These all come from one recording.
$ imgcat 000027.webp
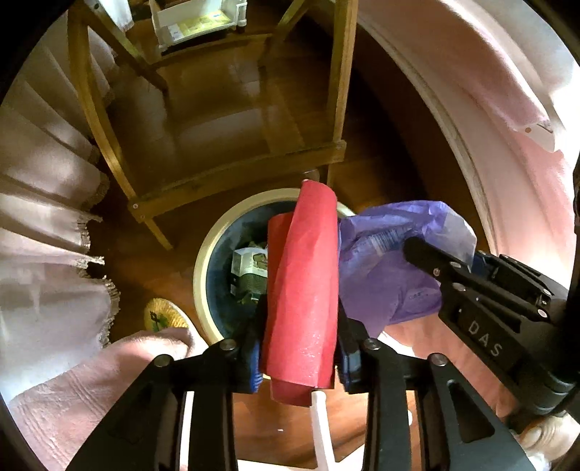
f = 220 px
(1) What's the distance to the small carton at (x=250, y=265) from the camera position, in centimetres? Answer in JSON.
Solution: {"result_cm": 38.7}
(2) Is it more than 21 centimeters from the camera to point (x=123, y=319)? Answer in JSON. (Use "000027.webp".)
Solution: {"result": true}
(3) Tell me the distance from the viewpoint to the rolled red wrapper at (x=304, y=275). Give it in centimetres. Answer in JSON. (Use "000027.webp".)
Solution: {"result_cm": 8.0}
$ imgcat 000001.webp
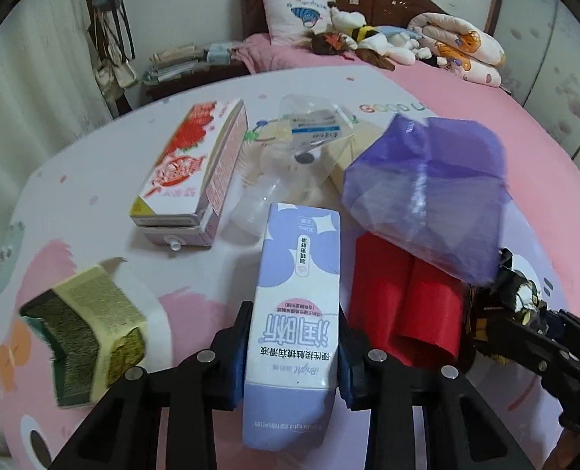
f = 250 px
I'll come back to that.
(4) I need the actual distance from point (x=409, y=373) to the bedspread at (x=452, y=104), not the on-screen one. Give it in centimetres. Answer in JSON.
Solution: {"result_cm": 94.6}
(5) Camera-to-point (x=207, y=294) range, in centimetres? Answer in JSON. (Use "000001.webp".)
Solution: {"result_cm": 13.2}
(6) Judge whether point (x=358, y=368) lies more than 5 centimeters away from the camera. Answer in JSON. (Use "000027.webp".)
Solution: {"result": true}
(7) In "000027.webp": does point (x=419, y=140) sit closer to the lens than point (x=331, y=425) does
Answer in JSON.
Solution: {"result": true}
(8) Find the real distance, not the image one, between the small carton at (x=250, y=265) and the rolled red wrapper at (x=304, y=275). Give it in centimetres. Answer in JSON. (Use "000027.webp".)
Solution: {"result_cm": 32.0}
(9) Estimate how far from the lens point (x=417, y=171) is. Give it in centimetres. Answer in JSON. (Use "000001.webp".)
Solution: {"result_cm": 10.2}
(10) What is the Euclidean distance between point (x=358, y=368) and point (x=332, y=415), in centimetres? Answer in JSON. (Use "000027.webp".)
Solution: {"result_cm": 60.6}
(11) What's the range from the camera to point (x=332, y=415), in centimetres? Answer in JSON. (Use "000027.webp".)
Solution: {"result_cm": 49.0}
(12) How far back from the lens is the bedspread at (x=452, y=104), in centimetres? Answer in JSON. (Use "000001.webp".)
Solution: {"result_cm": 64.1}
